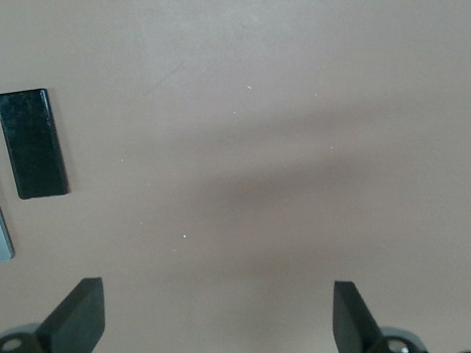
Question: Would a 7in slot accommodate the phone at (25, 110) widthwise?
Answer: yes

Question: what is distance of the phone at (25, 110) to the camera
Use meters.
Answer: That's 0.556m.

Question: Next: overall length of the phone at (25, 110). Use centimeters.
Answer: close to 15.7cm

